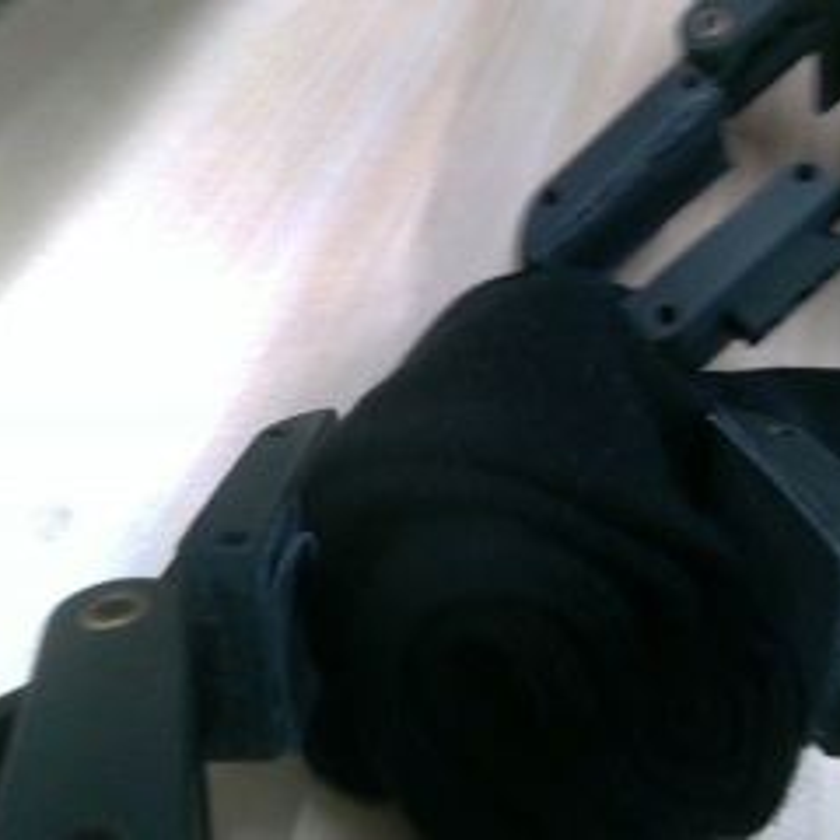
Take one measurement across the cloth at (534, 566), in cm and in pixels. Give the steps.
Actual size ~ 5.0 cm
Opposite edges: (307, 493), (786, 647)
Size in the image = sqrt((786 - 307)**2 + (647 - 493)**2) = 503 px
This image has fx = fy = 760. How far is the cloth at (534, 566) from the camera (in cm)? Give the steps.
Depth = focal length * actual size / size in the image = 760 * 5.0 / 503 = 7.6 cm
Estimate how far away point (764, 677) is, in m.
0.07
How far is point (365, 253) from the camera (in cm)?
13.0
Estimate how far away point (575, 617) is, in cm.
7.1
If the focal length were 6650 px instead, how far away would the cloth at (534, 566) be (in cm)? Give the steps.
Depth = focal length * actual size / size in the image = 6650 * 5.0 / 503 = 66.1 cm
